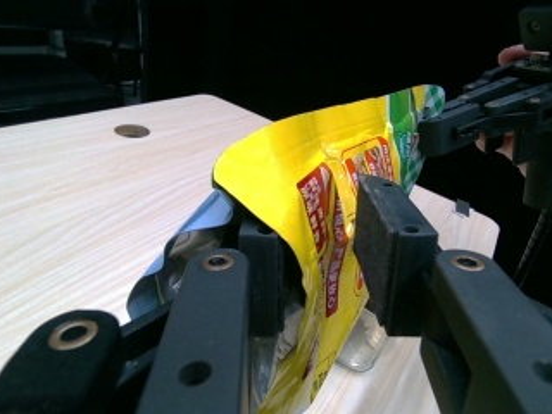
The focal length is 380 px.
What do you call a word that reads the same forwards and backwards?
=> A word that reads the same in both directions is called a palindrome.
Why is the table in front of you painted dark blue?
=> It isn't; it's pale wood-toned.
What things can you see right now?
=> I can see a shiny yellow packet with red labels, black gripper parts, a light wood-toned table with a round hole, something clear on the table, and part of a hand at the right.
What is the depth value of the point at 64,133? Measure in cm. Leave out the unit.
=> 52.1
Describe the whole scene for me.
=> My black gripper jaws are in the foreground, with a shiny, crinkled yellow packet with red labels and a green end between them. Behind it is a pale wood-toned table with a round hole near its far edge, and the background is mostly dark. At the right, part of a hand is visible by another black mechanical device.
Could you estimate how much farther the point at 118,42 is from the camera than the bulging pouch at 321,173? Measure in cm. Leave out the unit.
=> 118.9
